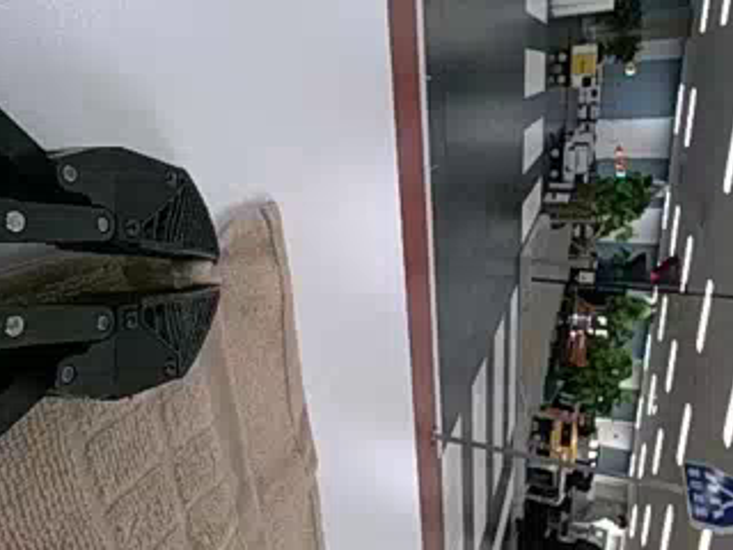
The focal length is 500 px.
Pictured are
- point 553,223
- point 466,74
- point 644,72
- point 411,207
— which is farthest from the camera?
point 644,72

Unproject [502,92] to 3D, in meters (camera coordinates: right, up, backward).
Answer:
(1.335, 1.781, -4.779)

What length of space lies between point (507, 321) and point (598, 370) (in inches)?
212.30

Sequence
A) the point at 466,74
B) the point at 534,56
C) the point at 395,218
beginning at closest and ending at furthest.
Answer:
the point at 395,218 → the point at 466,74 → the point at 534,56

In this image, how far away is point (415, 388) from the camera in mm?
3141

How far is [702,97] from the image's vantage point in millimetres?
9584

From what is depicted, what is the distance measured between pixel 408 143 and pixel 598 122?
13140 millimetres

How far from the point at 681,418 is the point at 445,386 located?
7425 millimetres

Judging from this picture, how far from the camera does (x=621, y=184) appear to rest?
838.9 centimetres

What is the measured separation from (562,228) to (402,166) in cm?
711.5

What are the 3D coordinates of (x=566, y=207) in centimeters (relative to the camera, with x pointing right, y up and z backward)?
(335.8, 113.3, -815.9)

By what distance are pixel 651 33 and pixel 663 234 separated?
5.109 metres

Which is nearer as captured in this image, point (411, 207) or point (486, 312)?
point (411, 207)

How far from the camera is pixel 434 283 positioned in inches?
131.15

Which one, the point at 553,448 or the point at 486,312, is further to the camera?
the point at 553,448

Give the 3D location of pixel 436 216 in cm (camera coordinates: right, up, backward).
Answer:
(46.4, 38.6, -326.2)

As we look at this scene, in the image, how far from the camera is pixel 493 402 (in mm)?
5548

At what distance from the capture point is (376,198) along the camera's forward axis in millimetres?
397

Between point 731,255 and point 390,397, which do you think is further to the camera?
point 731,255

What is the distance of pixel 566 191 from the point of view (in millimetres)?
8606

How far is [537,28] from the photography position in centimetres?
637.2

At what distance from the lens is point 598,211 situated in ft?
26.681

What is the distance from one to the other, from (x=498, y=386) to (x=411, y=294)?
3.207 meters
